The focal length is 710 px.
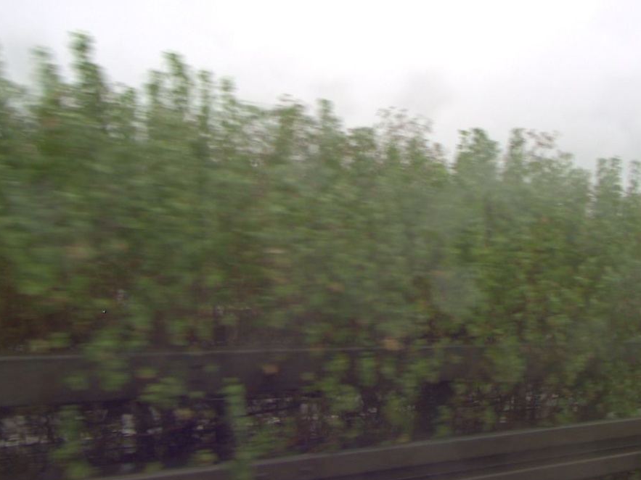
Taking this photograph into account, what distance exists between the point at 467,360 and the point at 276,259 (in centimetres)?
119

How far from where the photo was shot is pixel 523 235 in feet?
11.4

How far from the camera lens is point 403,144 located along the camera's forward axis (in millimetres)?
3348

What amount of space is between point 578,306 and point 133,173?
93.7 inches

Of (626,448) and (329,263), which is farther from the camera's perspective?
(626,448)

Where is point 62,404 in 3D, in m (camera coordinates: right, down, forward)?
(-0.95, 0.58, 2.56)

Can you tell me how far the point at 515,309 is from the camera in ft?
12.6

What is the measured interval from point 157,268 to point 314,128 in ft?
3.55

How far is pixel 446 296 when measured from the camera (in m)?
3.27

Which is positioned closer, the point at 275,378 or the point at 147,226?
the point at 147,226

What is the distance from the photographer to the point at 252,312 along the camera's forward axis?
9.16 ft

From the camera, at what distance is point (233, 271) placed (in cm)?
282

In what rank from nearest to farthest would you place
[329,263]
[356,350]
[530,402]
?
[329,263] → [356,350] → [530,402]

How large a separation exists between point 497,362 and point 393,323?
2.04ft

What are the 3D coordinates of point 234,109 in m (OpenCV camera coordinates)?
(-0.35, -0.50, 2.89)

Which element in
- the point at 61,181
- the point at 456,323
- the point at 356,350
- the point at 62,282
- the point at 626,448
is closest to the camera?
the point at 62,282

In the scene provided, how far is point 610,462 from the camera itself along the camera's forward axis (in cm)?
412

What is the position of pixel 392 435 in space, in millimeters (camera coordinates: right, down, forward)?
(325, 858, 3218)

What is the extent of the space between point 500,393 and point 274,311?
137 centimetres

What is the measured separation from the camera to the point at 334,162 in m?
3.32

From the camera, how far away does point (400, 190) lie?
3415 millimetres

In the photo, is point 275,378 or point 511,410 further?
point 511,410

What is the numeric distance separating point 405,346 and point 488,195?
4.31ft
